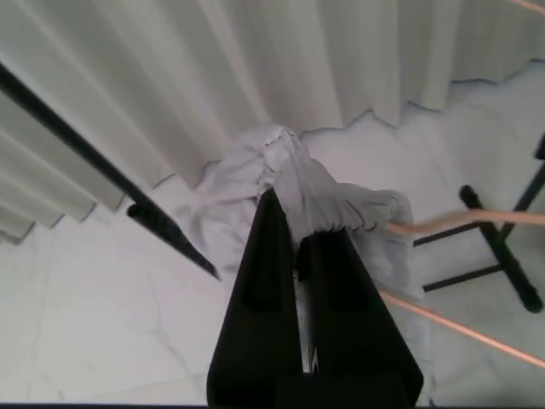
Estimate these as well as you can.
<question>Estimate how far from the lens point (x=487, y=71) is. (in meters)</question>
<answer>1.310 m</answer>
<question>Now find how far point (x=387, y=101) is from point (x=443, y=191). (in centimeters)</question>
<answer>36.4 cm</answer>
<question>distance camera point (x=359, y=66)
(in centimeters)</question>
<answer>123.7 cm</answer>
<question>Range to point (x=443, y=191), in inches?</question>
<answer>48.6 in</answer>
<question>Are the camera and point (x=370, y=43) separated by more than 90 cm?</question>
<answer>Yes</answer>
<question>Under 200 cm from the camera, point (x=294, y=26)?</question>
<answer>Yes</answer>
